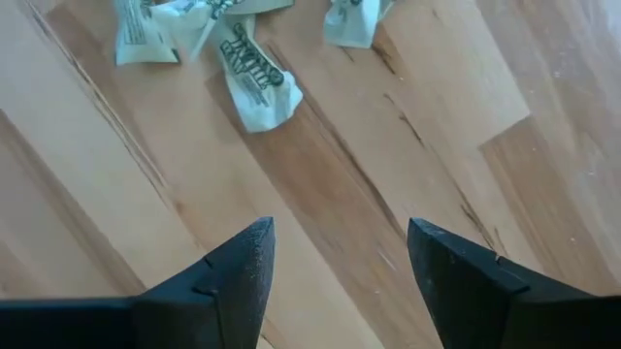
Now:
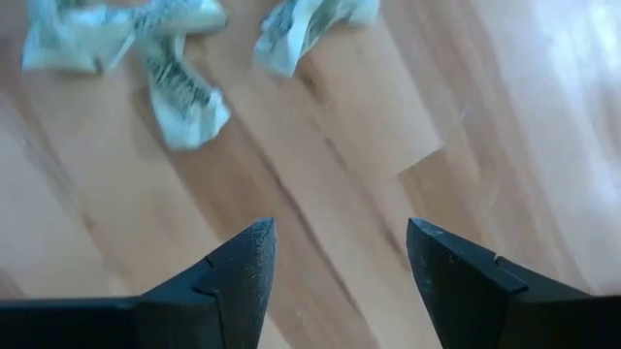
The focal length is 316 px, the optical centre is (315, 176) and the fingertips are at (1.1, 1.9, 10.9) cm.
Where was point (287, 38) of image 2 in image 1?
[362, 7]
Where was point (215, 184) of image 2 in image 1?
[291, 165]
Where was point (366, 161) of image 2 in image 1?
[444, 134]
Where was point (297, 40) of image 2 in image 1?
[372, 8]
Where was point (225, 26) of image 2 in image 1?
[293, 3]
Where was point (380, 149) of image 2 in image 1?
[459, 121]
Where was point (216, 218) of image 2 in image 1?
[292, 198]
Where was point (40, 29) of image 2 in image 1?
[128, 27]
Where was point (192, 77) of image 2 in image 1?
[265, 58]
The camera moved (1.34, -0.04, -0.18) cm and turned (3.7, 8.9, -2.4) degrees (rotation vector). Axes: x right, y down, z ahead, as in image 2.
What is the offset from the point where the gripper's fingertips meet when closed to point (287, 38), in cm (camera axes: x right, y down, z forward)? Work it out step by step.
In image 1: (362, 7)
Lens distortion: small
With the camera's turn undone = (362, 7) rotated by (-3.7, -8.9, 2.4) degrees = (318, 35)
Parallax in x = 318 - 287 = 31 px
Pixels from centre = 318 - 315 = 3 px
Depth = (focal length * move right - pixels from centre * move ahead) / parallax = (316 * 1.34 - 3 * (-0.18)) / 31 = (423.44 - (-0.54)) / 31 = 423.98 / 31 = 13.7 cm
Right of the camera = (x - centre x) * depth / focal length = (287 - 315) * 13.7 / 316 = -1.2 cm
Down from the camera = (y - centre y) * depth / focal length = (38 - 176) * 13.7 / 316 = -6.0 cm
From the fingertips = (right, down, depth) - fingertips = (-1.2, -6.0, 13.7) - (1.1, 1.9, 10.9) = (-2.3, -7.9, 2.8) cm
Would the fingertips close on that exact spot? no
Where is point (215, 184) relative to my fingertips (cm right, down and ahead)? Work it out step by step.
In image 1: (291, 165)
Lens distortion: small
With the camera's turn undone = (291, 165) rotated by (-3.7, -8.9, 2.4) degrees = (241, 183)
Parallax in x = 241 - 215 = 26 px
Pixels from centre = 241 - 315 = -74 px
Depth = (focal length * move right - pixels from centre * move ahead) / parallax = (316 * 1.34 - (-74) * (-0.18)) / 26 = (423.44 - 13.32) / 26 = 410.12 / 26 = 15.8 cm
Right of the camera = (x - centre x) * depth / focal length = (215 - 315) * 15.8 / 316 = -5.0 cm
Down from the camera = (y - centre y) * depth / focal length = (184 - 176) * 15.8 / 316 = 0.4 cm
From the fingertips = (right, down, depth) - fingertips = (-5.0, 0.4, 15.8) - (1.1, 1.9, 10.9) = (-6.1, -1.5, 4.9) cm
Would the fingertips close on that exact spot? no
